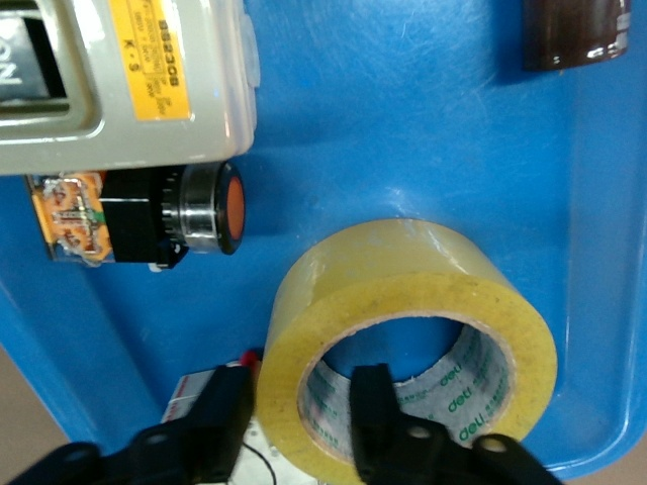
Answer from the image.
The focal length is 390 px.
Operator: Depth to the blue tray at x=404, y=120, please.
A. 20.0 in
B. 10.9 in
C. 5.9 in
Robot: C
Operator: Is point x=286, y=285 more remote from the camera than point x=225, y=213?
A. No
B. Yes
Robot: B
Operator: In this photo, does the orange-capped push button at x=182, y=212 lie less than 2.4 in from the point the shot was taken from?
A. No
B. Yes
Robot: A
Operator: Camera-to-point x=243, y=15 range?
A. 7.5 in
B. 1.9 in
C. 4.7 in
D. 3.0 in
Robot: C
Operator: Please tell me the depth of the tape at x=404, y=272 as seen from the camera.
A. 14.5 in
B. 5.0 in
C. 8.6 in
Robot: B
Operator: Give the range difference of point x=107, y=356 relative to point x=418, y=94.
A. 2.3 in
B. 0.7 in
C. 1.3 in
Robot: C
Operator: Distance of point x=418, y=181 from camera < 3.7 in?
A. No
B. Yes
Robot: A
Operator: What depth does the camera see point x=379, y=255 at?
A. 9.4 in
B. 3.3 in
C. 2.0 in
D. 5.6 in
Robot: D
